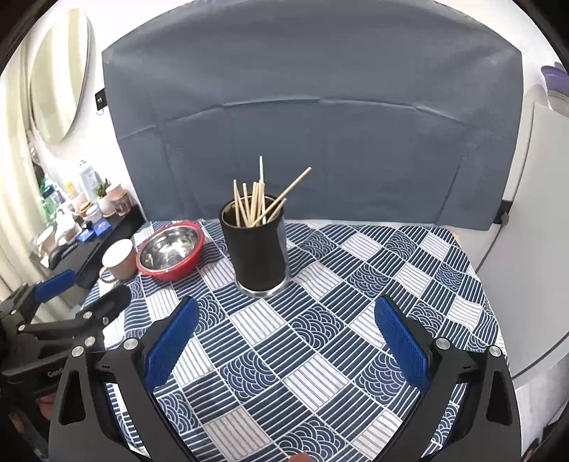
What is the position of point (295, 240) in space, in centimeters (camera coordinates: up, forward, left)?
(-0.8, 53.8, -2.8)

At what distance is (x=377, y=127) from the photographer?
392 millimetres

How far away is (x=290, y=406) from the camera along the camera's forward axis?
249 millimetres

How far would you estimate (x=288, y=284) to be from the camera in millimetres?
434

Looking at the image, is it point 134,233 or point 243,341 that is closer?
point 243,341

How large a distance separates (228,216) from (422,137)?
449 millimetres

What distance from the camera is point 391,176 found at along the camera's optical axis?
460mm

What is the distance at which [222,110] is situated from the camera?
0.41 m

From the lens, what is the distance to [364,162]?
0.45 metres

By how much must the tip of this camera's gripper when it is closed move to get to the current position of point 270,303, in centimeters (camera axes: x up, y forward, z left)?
(-8.9, 27.1, 2.6)

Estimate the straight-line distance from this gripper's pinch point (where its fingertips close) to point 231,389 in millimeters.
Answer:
258

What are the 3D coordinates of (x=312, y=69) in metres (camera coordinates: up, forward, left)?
(0.331, 0.337, -0.055)

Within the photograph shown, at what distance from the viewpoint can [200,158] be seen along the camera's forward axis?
49.4cm

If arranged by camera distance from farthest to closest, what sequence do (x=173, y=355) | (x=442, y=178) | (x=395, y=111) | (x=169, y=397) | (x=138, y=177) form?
(x=138, y=177), (x=442, y=178), (x=395, y=111), (x=169, y=397), (x=173, y=355)

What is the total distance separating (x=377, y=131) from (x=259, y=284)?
0.40 metres

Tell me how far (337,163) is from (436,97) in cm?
29.3

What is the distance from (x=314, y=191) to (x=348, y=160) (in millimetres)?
112

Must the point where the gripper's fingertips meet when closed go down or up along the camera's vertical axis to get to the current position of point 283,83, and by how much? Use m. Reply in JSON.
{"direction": "up", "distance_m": 0.346}

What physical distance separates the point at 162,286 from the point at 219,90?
0.46 metres

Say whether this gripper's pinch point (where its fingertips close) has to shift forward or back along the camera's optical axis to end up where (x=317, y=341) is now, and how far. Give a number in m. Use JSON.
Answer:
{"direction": "forward", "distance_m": 0.203}

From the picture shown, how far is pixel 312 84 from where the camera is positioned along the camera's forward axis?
358 mm

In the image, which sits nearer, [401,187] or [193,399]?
[193,399]

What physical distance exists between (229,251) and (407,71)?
1.674 feet

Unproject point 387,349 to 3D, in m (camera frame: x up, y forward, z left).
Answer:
(-0.188, 0.302, -0.172)

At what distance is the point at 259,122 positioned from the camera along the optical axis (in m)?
0.42

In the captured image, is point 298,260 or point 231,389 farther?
point 298,260

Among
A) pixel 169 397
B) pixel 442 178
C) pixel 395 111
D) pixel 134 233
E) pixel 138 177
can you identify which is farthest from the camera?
pixel 134 233
